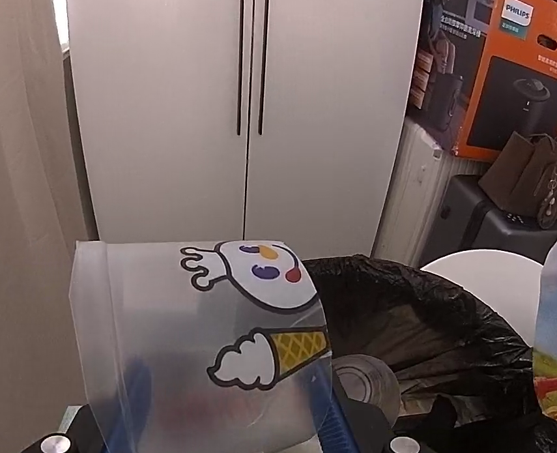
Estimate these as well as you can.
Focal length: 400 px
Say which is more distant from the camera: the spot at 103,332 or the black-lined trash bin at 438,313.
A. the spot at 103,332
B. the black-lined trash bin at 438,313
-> B
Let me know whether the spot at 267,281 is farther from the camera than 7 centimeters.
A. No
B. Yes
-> B
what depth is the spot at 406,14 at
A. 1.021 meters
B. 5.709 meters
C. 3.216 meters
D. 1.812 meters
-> A
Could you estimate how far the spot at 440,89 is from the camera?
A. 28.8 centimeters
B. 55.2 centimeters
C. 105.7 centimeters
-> C
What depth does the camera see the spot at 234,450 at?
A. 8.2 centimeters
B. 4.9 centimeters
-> A
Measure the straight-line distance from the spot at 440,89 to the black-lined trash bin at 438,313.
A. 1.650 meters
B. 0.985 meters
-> B
